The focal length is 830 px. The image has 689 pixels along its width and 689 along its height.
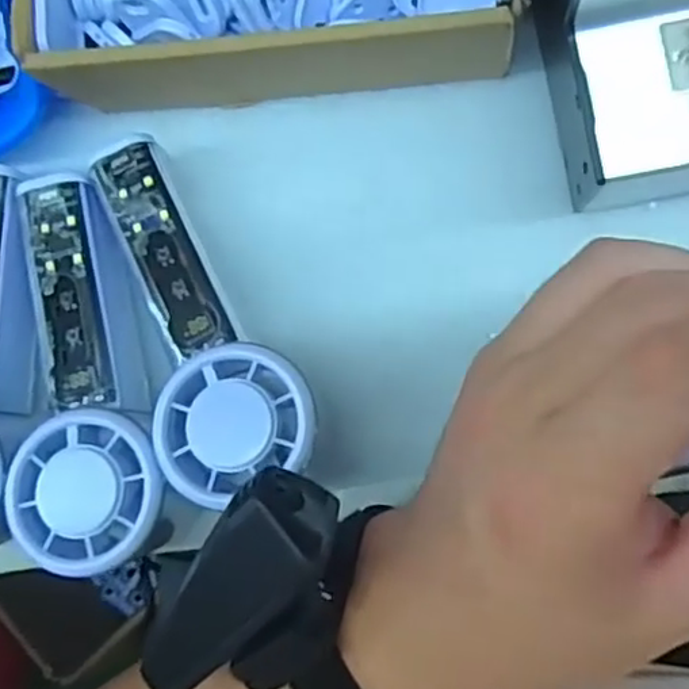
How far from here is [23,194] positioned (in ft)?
1.11

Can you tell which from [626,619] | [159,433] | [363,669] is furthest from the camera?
[159,433]

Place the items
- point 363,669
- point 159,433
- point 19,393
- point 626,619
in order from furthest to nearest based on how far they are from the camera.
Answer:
point 19,393
point 159,433
point 363,669
point 626,619

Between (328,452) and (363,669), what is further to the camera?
(328,452)

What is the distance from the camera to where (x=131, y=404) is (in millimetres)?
332

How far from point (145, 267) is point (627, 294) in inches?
7.88

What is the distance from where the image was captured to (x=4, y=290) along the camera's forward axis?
0.34 metres

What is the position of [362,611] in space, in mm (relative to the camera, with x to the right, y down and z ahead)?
(5, 74, 245)

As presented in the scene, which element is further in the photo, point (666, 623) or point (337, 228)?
point (337, 228)

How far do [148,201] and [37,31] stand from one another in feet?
0.25

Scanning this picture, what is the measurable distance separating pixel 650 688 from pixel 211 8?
312 mm

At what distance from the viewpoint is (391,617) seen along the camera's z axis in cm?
23.9

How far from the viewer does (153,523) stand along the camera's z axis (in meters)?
0.31

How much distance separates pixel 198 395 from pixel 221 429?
0.58 inches

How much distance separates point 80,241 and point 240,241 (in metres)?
0.06

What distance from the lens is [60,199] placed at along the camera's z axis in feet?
1.11

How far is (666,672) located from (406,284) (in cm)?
18.9

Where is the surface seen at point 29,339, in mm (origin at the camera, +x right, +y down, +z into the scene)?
(-124, -3, 338)

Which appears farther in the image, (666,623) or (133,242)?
(133,242)

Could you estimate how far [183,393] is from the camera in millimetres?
305

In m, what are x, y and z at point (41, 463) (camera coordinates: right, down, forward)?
(-0.109, 0.042, 0.315)

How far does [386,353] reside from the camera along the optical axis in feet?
1.17

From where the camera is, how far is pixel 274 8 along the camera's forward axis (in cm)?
30.3
